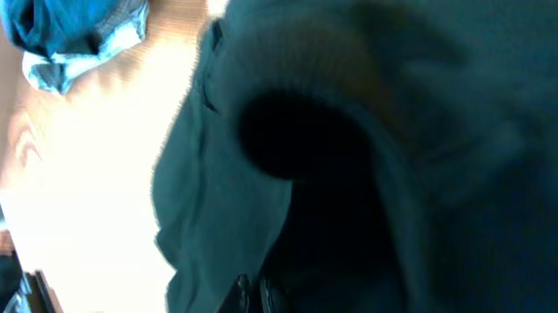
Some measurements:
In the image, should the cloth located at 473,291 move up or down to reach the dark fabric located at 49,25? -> Up
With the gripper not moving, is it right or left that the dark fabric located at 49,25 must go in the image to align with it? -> Right
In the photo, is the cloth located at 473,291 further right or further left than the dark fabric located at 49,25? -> Right
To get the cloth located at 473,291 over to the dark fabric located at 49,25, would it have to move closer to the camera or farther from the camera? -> Farther
